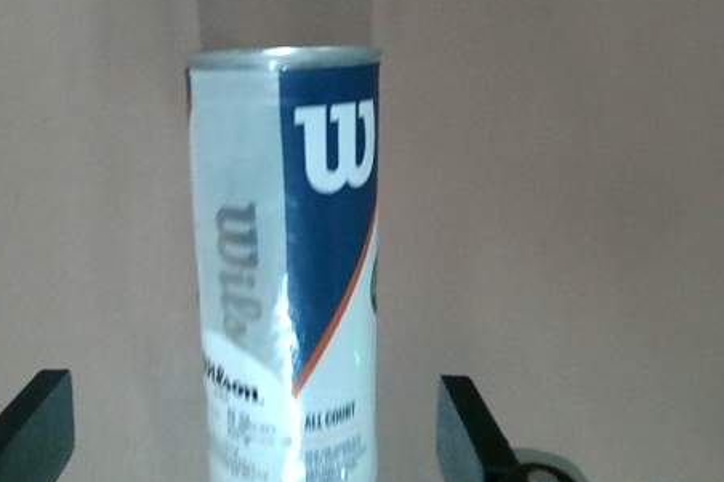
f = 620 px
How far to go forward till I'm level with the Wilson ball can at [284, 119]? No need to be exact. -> 5 cm
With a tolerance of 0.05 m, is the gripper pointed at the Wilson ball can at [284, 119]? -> Nope
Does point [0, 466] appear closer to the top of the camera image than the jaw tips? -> Nope
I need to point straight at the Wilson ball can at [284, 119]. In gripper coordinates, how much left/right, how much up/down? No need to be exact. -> 1 cm right and 8 cm up
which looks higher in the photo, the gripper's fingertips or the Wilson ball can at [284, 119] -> The Wilson ball can at [284, 119]
